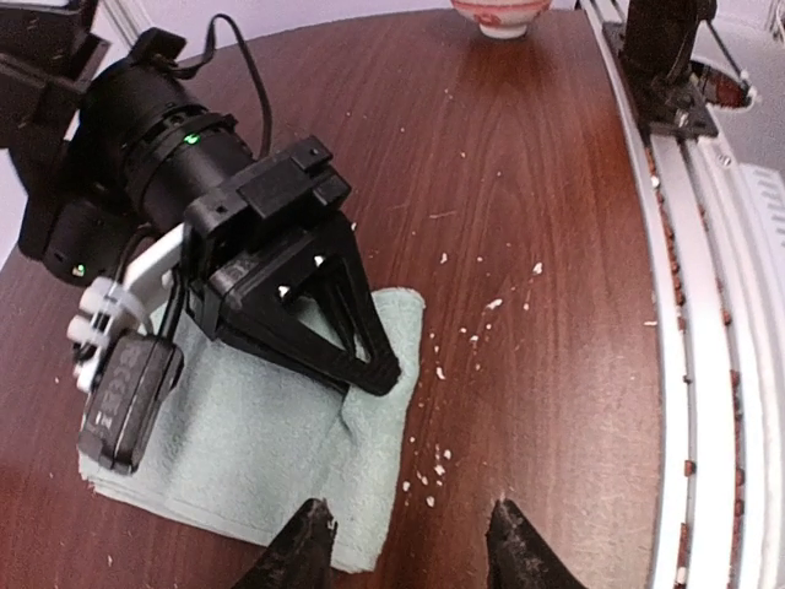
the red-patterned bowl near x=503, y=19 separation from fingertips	402 millimeters
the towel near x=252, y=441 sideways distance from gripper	left by 79 millimeters
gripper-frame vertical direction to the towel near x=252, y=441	down
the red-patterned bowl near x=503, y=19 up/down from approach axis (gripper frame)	up by 203 millimeters
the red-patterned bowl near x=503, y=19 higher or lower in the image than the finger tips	higher
